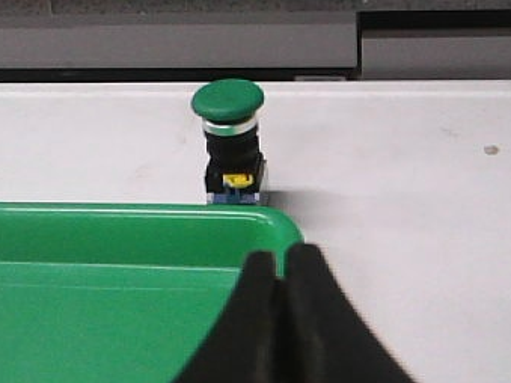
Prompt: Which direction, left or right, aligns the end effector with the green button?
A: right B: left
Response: B

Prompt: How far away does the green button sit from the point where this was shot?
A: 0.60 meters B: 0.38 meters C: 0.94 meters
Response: B

